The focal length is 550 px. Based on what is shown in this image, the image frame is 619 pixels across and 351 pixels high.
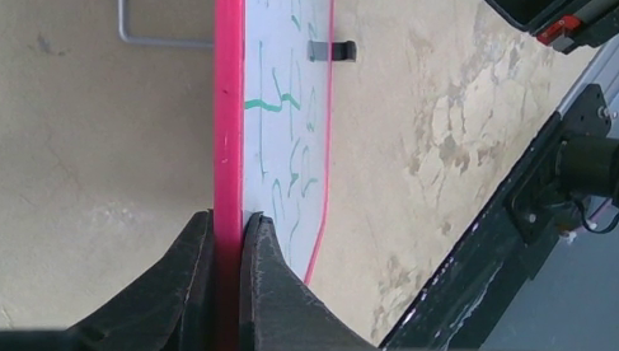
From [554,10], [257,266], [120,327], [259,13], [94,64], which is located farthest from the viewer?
[94,64]

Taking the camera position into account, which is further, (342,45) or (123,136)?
(342,45)

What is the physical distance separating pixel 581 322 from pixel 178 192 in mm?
581

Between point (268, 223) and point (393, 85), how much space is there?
344mm

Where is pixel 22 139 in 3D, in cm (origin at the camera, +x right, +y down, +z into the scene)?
(-15.8, -2.0, 28.7)

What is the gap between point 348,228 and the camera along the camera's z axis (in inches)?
17.90

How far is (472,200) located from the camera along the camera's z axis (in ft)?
1.81

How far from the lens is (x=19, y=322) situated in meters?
0.30

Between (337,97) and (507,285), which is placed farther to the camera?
(507,285)

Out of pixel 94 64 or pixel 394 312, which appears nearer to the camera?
pixel 94 64

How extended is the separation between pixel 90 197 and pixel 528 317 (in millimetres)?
512

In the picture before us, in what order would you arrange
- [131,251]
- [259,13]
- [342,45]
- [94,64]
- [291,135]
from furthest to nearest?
[342,45] → [131,251] → [94,64] → [291,135] → [259,13]

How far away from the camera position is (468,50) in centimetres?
51.3

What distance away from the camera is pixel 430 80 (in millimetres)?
486

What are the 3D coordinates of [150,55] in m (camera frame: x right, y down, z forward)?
(-0.098, -0.074, 0.323)

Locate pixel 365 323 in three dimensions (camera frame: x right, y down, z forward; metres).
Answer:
(0.046, 0.127, 0.487)

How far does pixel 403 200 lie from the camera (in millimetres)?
490

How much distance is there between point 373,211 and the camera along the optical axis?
469mm

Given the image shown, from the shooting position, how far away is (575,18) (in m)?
0.24

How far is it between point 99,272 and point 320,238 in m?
0.17

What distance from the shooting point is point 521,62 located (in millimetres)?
568

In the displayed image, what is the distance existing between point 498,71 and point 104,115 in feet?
1.28

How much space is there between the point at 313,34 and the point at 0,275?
21.5 centimetres
